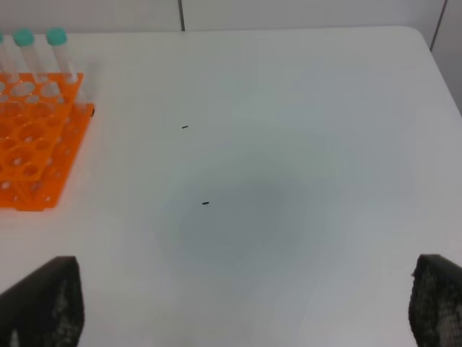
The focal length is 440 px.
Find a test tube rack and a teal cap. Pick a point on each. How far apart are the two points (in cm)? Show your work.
Test tube rack: at (44, 126), depth ≈ 48.4 cm
Teal cap: at (23, 37), depth ≈ 49.8 cm
Difference across the image ≈ 10.4 cm
Depth difference = 49.8 − 48.4 = 1.4 cm
Straight-line distance = √(difference across the image² + depth difference²) = √(10.4² + 1.4²) = 10.5 cm
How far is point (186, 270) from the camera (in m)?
0.419
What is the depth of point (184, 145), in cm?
52.8
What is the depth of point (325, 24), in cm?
69.5
